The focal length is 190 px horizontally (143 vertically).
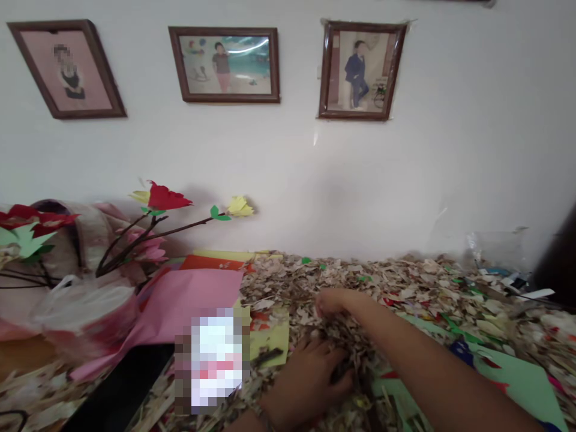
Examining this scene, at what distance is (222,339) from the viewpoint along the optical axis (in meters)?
0.417

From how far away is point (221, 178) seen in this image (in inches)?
19.45

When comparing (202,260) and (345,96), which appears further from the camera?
(202,260)

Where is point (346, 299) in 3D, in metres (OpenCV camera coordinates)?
(0.092, 0.173, 0.291)

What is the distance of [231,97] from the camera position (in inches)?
15.90

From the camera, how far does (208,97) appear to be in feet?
1.324

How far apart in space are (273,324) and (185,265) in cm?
32.8

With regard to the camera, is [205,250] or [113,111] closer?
[113,111]

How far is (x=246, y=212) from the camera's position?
46.5 cm

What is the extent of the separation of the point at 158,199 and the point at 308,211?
1.107ft

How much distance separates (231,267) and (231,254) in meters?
0.050

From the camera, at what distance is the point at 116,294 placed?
319mm

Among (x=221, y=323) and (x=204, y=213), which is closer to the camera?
(x=221, y=323)

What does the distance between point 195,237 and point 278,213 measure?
261mm

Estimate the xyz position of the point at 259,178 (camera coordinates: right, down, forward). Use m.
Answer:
(-0.073, -0.130, 0.501)

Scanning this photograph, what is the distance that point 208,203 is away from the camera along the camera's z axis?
518 millimetres

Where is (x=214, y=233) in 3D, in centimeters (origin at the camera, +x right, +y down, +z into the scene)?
(-21.1, 6.6, 57.4)

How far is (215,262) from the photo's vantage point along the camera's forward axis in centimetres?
54.7

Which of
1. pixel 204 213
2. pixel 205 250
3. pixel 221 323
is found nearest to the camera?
pixel 221 323

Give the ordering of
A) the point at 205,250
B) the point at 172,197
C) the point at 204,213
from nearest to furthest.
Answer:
the point at 172,197
the point at 204,213
the point at 205,250

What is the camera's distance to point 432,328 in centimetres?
34.9

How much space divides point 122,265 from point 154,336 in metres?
0.204

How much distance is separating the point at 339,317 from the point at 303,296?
125mm
